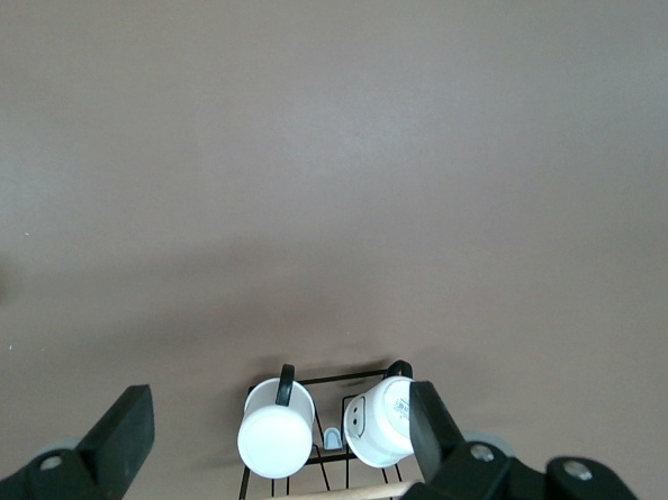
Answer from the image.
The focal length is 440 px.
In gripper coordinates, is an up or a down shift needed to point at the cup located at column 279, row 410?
down
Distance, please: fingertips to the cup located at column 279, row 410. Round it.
37 centimetres
